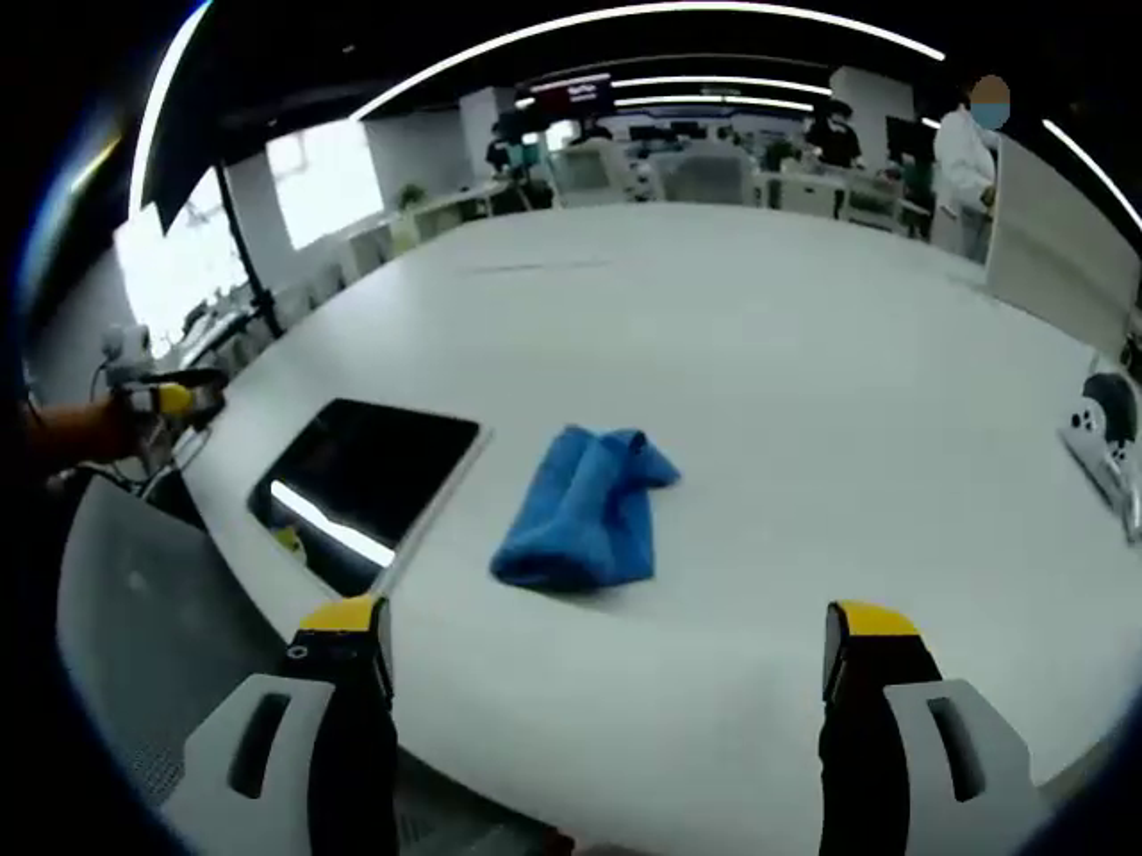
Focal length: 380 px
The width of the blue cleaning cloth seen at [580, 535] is 72mm.
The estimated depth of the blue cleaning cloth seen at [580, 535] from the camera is 162mm.
